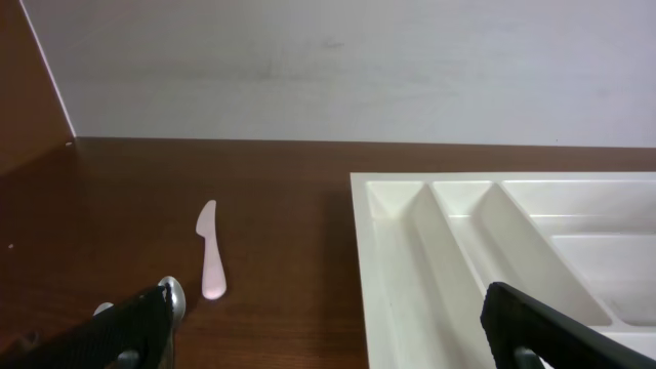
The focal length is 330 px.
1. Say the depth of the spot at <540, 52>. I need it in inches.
roughly 20.9 inches
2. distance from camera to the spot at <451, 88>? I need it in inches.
roughly 22.2 inches
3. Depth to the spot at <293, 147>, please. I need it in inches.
roughly 23.8 inches
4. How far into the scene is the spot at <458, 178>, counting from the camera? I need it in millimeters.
roughly 399 millimeters
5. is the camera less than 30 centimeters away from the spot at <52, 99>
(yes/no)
no
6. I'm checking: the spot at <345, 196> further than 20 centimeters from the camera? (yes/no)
yes
